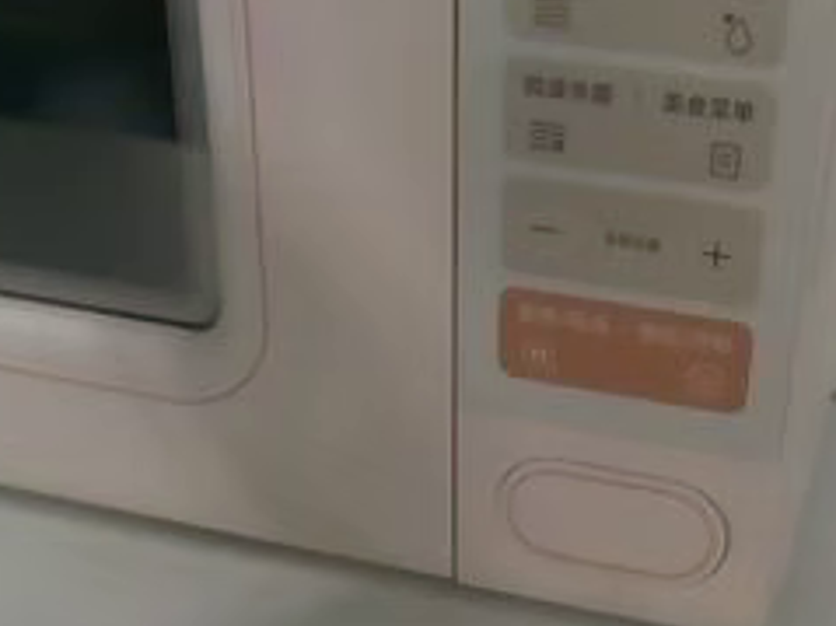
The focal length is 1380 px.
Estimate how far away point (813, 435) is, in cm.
35.7
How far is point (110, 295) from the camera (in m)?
0.35
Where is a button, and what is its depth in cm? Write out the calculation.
Pixel: (585, 515)
Endpoints: (502, 499), (726, 541)
Apparent size = sqrt((726 - 502)^2 + (541 - 499)^2) = 228 px
Real size: about 5.6 cm
Distance from the camera = focal length * real size / apparent size = 1380 * 5.6 / 228 = 33.9 cm
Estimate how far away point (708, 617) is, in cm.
34.2
